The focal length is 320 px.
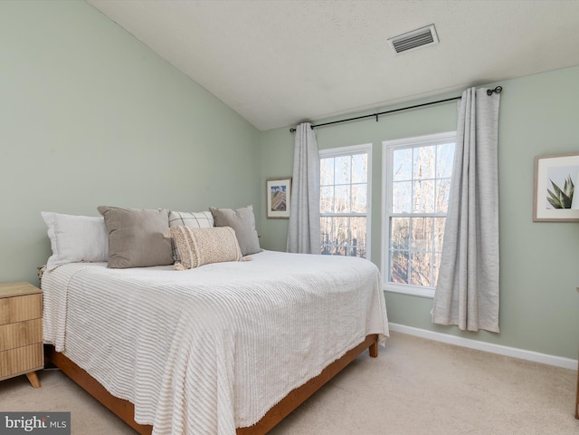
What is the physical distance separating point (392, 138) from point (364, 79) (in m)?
0.66

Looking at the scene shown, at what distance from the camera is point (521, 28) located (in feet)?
6.99

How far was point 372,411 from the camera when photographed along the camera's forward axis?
71.9 inches

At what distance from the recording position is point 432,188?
3.08 m

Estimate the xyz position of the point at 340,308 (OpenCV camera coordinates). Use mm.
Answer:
(326, 580, 2014)

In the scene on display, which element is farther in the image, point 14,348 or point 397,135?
point 397,135

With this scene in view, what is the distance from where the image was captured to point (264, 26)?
250 centimetres

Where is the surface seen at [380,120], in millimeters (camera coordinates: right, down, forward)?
(948, -1005, 3293)

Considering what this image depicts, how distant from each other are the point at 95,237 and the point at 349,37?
2438 millimetres

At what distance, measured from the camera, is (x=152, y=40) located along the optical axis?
9.56ft

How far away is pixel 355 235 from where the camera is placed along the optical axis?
11.6 feet

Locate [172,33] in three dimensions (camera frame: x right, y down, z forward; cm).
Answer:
(-102, -161, 276)

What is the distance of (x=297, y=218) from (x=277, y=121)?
1.25 metres

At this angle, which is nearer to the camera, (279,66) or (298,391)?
(298,391)

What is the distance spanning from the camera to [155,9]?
2.53 metres

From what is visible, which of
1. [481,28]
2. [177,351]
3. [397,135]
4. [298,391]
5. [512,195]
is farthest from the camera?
[397,135]

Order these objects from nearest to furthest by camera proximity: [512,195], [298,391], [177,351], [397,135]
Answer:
[177,351]
[298,391]
[512,195]
[397,135]

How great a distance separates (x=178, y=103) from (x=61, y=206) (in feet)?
4.93

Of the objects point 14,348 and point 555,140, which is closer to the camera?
point 14,348

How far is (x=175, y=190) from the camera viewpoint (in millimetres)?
3254

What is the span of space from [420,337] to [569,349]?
109cm

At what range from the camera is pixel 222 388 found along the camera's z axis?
3.75ft

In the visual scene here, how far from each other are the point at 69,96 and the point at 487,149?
3.43 meters
